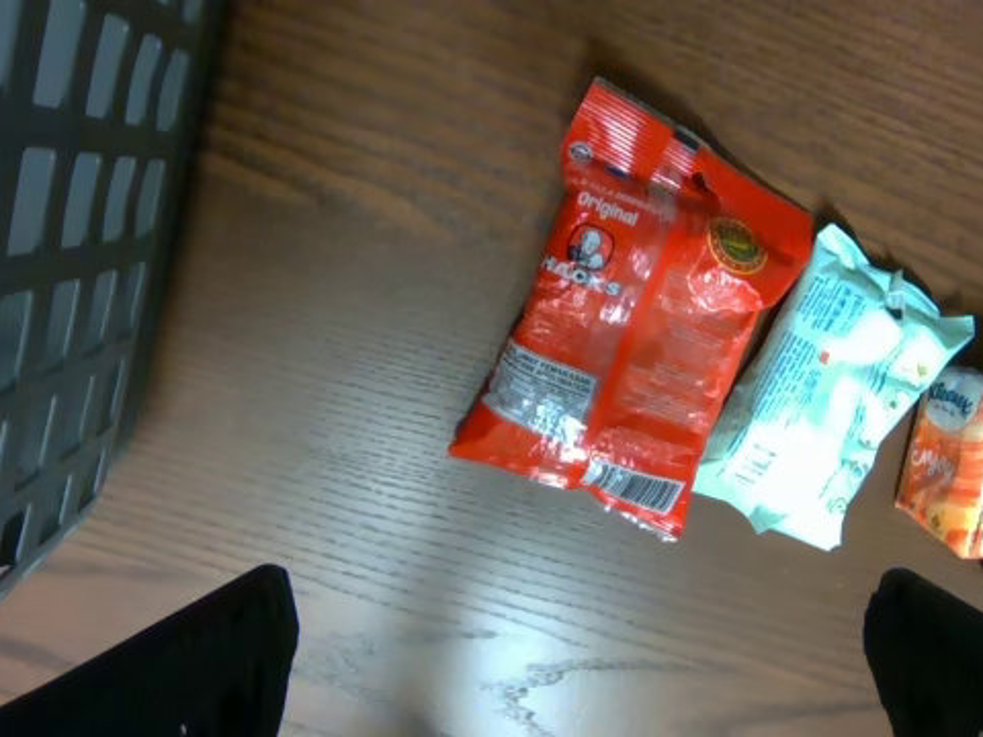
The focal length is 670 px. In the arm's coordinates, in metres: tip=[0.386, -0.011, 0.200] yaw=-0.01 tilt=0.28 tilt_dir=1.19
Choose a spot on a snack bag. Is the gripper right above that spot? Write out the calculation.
Snack bag: pixel (631, 351)
Spot straight below the gripper: (527, 369)
Error right in the picture ≈ 0.041 m
Error up in the picture ≈ 0.007 m
Picture right, in the arm's axes = (cos(yaw), sin(yaw)) = (cos(-0.01), sin(-0.01)) = (1.000, -0.010)
Picture up, in the arm's axes = (-sin(yaw), cos(yaw)) = (0.010, 1.000)
Move = error right × picture right + error up × picture up = 0.041 × (1.000, -0.010) + 0.007 × (0.010, 1.000) = (0.041, 0.007) m
New position = tip + move = (0.386, -0.011) + (0.041, 0.007) = (0.427, -0.004) m
Distance to move = √(0.041² + 0.007²) = 0.042 m
Lined up (within 0.02 m)? 0.042 ≥ 0.02, so no
